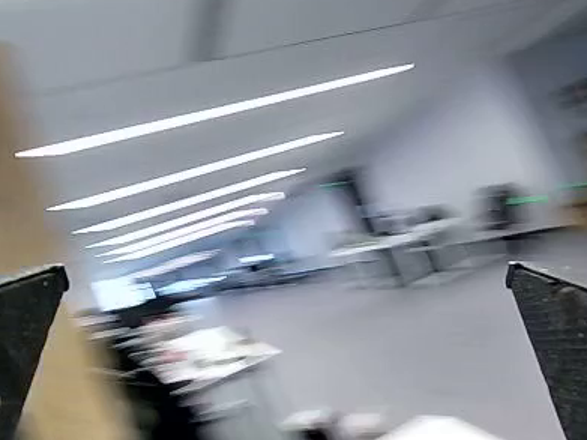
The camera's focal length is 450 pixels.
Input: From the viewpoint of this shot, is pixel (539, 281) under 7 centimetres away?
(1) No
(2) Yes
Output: 1
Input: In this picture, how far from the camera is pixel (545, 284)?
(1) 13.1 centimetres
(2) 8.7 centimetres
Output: 2
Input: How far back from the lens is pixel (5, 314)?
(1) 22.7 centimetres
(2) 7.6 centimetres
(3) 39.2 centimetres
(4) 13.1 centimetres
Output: 2
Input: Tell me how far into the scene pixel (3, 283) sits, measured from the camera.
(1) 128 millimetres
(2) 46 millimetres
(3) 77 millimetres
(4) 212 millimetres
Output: 3
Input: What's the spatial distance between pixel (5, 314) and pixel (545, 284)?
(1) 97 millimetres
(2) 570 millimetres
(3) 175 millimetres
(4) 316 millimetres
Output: 1
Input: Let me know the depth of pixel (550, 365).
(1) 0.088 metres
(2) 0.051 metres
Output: 1
